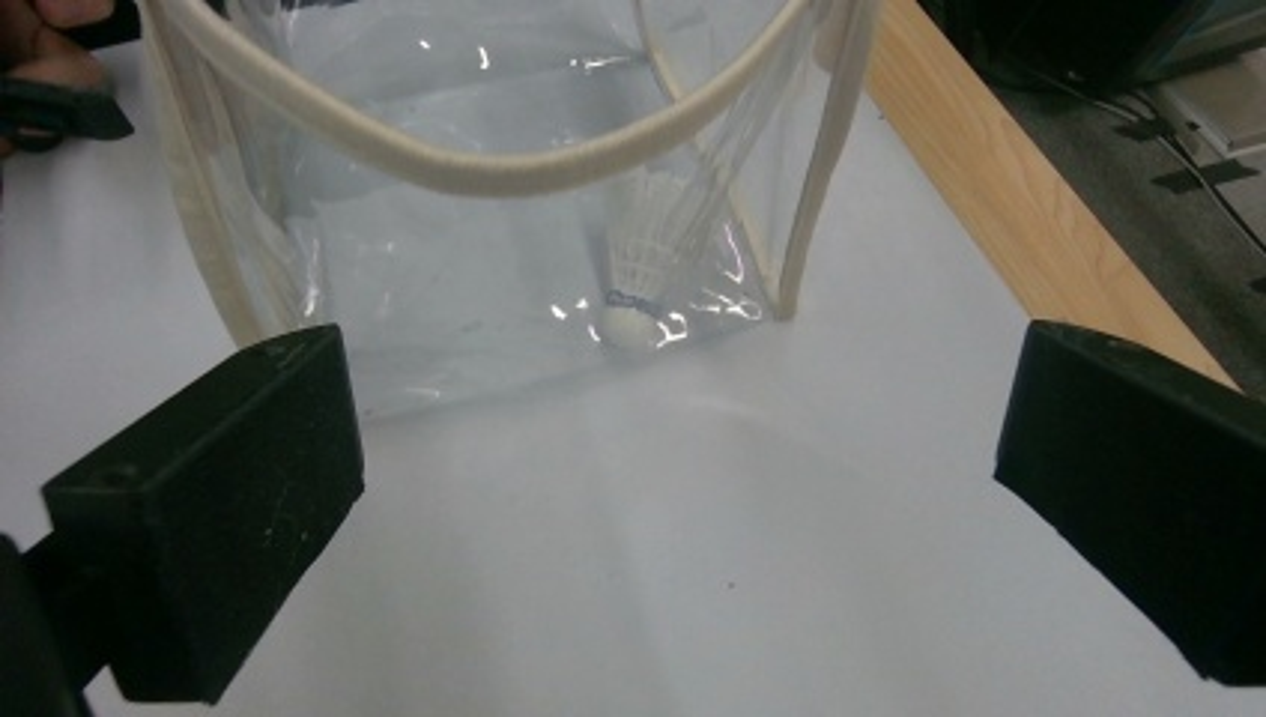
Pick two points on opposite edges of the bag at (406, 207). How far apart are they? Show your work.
Physical size ≈ 21.8 cm
Edge pixels: (180, 207), (819, 207)
Apparent size = 819 - 180 = 639 px
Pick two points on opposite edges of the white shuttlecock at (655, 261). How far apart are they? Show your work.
Physical size ≈ 3.8 cm
Edge pixels: (610, 256), (681, 265)
Apparent size = √((681 - 610)² + (265 - 256)²) = 72 px
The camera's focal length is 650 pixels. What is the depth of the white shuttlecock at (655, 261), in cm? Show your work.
Depth = focal length · physical size / apparent size = 650 · 3.8 / 72 = 34.3 cm
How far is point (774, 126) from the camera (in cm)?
37.8
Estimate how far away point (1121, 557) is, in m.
0.075
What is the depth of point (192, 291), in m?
0.330
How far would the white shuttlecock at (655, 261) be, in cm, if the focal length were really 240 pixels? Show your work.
Depth = focal length · physical size / apparent size = 240 · 3.8 / 72 = 12.7 cm
